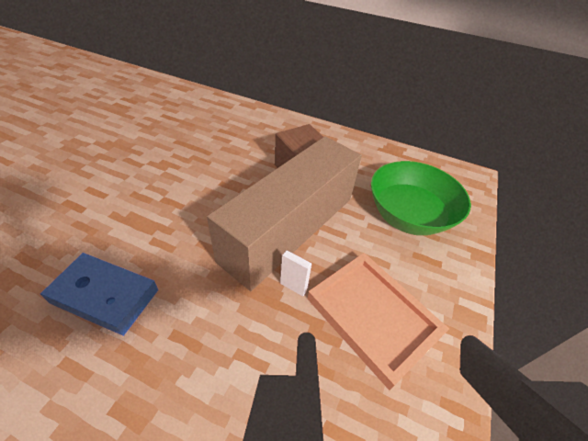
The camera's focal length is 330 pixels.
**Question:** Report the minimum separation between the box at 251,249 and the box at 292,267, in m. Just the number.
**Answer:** 0.015

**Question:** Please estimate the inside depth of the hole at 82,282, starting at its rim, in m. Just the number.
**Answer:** 0.007

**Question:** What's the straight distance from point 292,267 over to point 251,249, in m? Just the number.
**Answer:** 0.048

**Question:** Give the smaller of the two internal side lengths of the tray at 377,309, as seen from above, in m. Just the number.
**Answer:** 0.066

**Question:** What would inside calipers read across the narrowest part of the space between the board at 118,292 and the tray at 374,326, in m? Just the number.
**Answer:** 0.152

